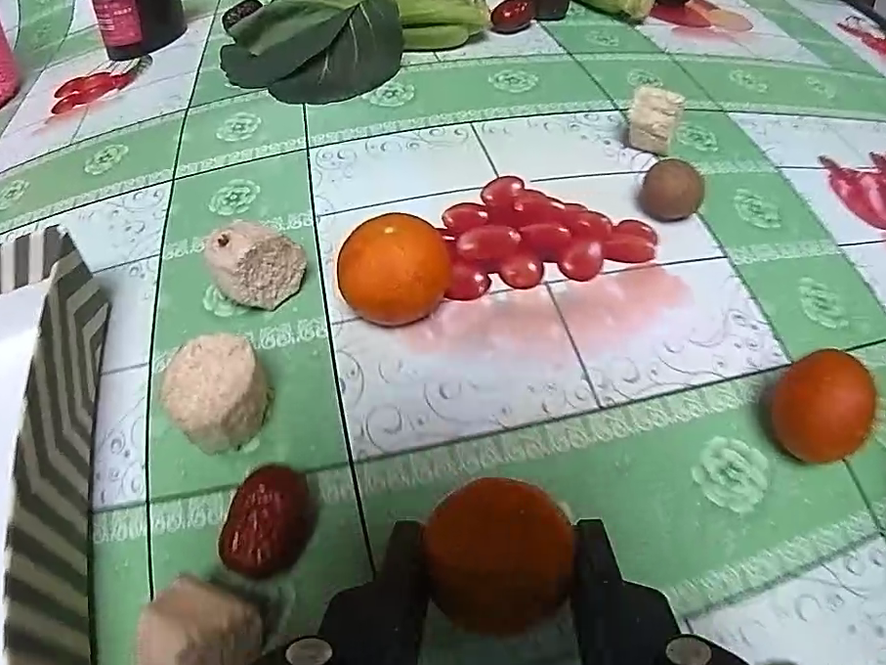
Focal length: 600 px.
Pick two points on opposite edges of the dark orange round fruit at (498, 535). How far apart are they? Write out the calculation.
Actual size ≈ 3.0 cm
Edges: (488, 633), (505, 478)
Size in pixels = sqrt((505 - 488)^2 + (633 - 478)^2) = 156 px
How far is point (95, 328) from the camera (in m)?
0.158
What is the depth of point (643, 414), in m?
0.162
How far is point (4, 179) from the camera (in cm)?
21.8
